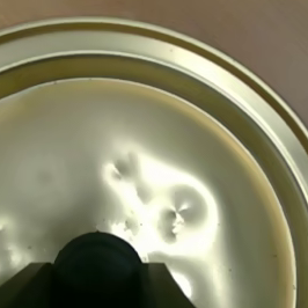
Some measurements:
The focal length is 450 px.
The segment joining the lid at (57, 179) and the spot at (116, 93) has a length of 3.7 centimeters.
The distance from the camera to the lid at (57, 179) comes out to 15.3 centimeters.
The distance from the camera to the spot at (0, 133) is 15.3 centimeters.
